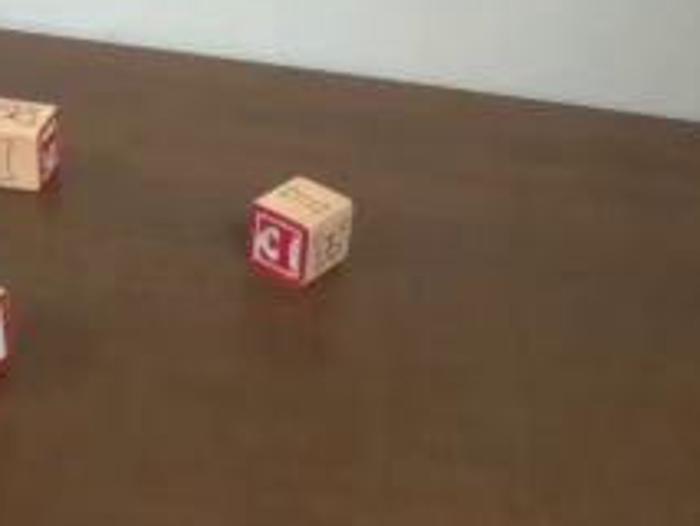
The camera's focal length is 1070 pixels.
Which of the spot at <31, 119> and the spot at <612, 468> is at the greater distance from the camera?
Answer: I think the spot at <31, 119>.
Tell me: the spot at <297, 333> or the spot at <609, 106>, which is nearer the camera?
Answer: That would be the spot at <297, 333>.
Find the depth of the spot at <425, 90>. (Unit: inches)
Answer: 24.4 inches, roughly.
Report the depth value at the spot at <310, 346>. (Unit: inches)
Answer: Depth: 16.0 inches.
